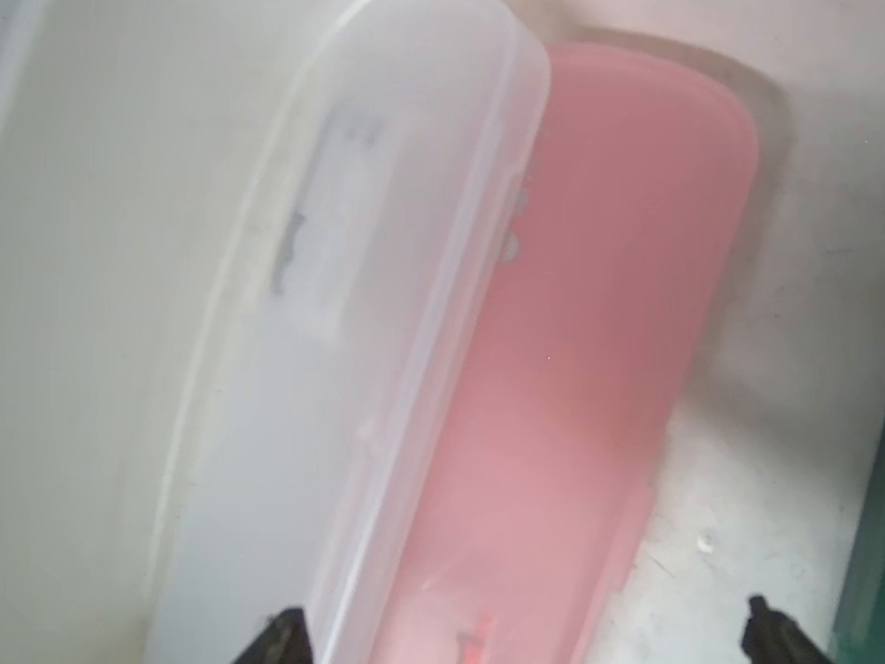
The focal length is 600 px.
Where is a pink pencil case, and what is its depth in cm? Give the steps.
Pixel: (591, 344)
Edge pixels: (441, 430), (654, 492)
Size in the image = sqrt((654 - 441)^2 + (492 - 430)^2) = 222 px
Actual size ≈ 5.9 cm
Depth = focal length * actual size / size in the image = 600 * 5.9 / 222 = 15.9 cm
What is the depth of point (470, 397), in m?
0.17
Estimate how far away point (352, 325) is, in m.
0.18
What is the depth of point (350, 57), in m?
0.17
